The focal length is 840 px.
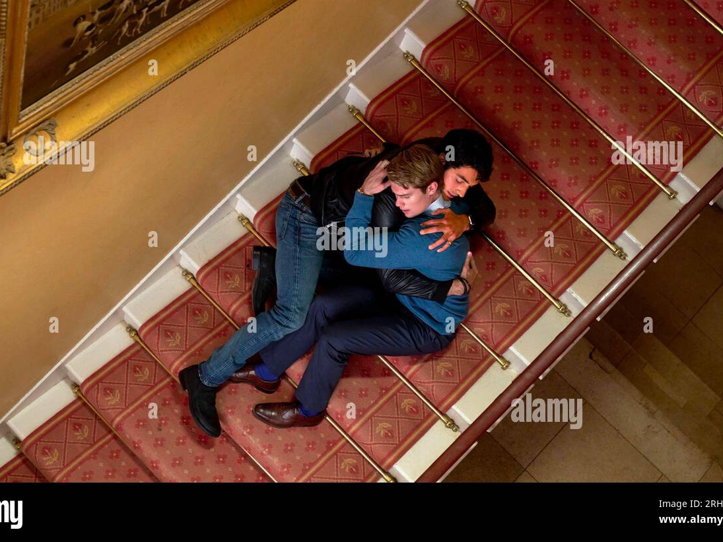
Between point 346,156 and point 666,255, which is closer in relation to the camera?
point 346,156

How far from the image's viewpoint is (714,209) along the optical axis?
585 cm

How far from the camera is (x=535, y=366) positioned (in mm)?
3501

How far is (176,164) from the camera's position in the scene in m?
3.57

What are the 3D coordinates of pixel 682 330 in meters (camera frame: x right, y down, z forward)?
(2.15, 0.40, 5.64)

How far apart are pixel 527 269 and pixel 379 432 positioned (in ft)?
3.42

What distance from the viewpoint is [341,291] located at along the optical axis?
3.73 metres

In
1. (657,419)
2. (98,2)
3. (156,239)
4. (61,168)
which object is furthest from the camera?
(657,419)

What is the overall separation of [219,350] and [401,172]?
3.94 feet

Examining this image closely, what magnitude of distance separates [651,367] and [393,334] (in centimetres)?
267

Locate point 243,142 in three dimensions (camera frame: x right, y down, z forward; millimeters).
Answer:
(-558, -607, 3937)

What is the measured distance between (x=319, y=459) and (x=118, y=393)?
104cm

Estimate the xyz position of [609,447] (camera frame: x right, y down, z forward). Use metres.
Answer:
(1.58, 1.12, 5.33)

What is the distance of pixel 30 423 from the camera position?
4.00 meters

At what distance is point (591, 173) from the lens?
13.2 feet

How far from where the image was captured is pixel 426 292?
11.4 feet

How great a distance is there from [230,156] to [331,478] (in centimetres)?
158

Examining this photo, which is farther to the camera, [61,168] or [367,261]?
[367,261]

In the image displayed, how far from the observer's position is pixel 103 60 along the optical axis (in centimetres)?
236

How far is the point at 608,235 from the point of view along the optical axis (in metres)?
4.00

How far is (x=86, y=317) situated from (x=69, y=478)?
0.77 meters

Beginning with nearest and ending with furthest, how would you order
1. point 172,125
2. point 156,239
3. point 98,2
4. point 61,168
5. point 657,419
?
point 98,2 → point 61,168 → point 172,125 → point 156,239 → point 657,419
